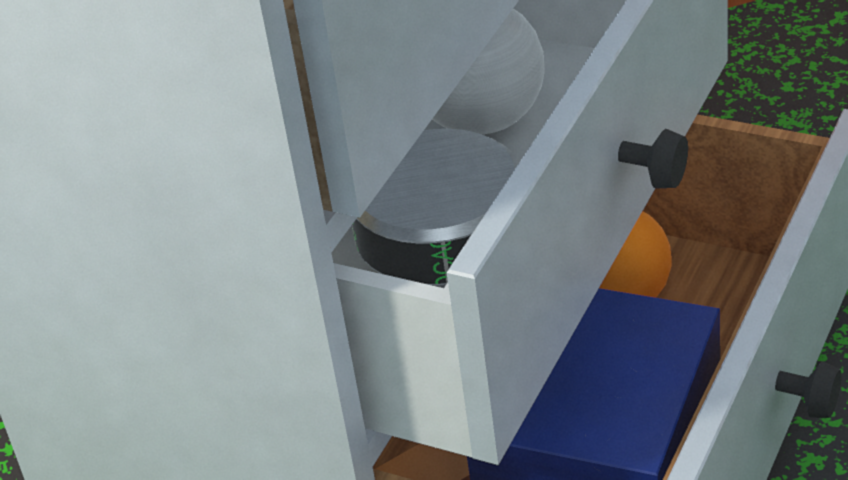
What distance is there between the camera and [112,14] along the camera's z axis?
66.5 cm

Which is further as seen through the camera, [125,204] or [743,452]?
[743,452]

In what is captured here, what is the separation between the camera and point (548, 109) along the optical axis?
956 millimetres

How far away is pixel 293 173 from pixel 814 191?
1.108 feet

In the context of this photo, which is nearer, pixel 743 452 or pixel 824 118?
pixel 743 452

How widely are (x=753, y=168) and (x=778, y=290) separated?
0.509 feet

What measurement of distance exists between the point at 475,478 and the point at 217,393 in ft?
0.450

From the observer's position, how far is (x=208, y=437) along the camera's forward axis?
813mm

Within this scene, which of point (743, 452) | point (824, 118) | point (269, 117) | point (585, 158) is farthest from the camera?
point (824, 118)

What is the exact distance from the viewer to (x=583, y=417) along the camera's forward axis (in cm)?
83.4

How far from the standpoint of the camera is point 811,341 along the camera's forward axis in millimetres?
945

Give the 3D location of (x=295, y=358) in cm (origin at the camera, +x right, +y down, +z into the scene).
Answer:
(-5.3, 4.9, 74.8)

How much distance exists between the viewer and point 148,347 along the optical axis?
0.789m

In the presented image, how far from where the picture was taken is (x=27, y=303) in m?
0.808

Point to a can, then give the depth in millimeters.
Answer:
(432, 204), 850 millimeters

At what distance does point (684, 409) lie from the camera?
2.747 ft

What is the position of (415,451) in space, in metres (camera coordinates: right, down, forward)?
(-0.004, 0.107, 0.918)

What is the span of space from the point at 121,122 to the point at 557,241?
0.197m
